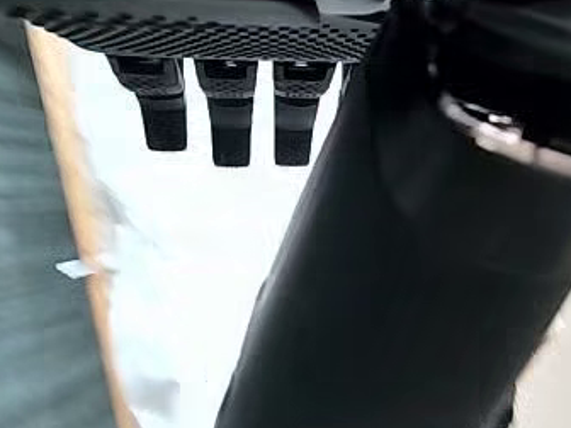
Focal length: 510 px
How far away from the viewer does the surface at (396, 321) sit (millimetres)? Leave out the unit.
79
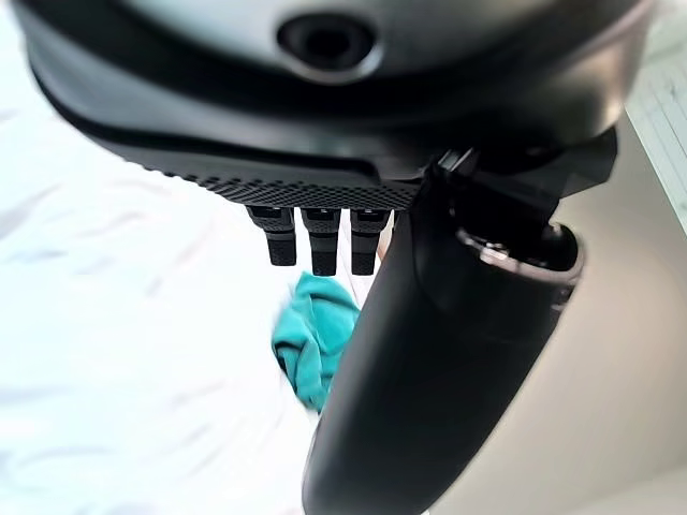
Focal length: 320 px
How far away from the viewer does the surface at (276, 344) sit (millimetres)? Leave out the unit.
366
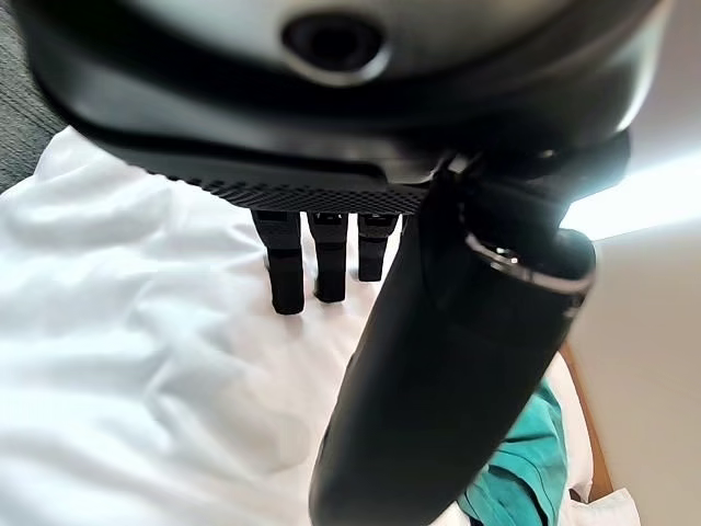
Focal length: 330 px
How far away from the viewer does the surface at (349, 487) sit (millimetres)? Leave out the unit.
71
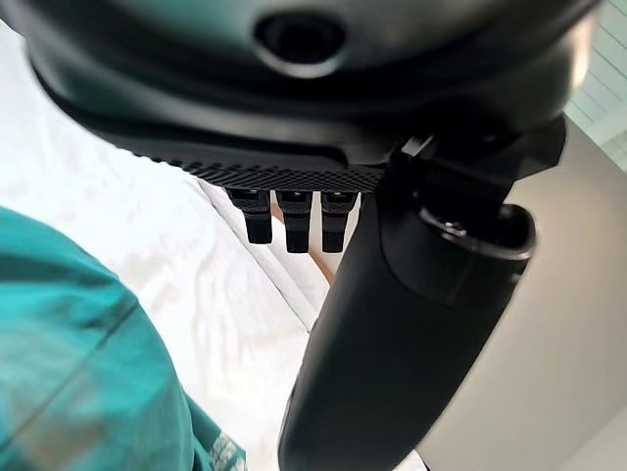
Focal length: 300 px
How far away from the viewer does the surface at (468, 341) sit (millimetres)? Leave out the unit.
74
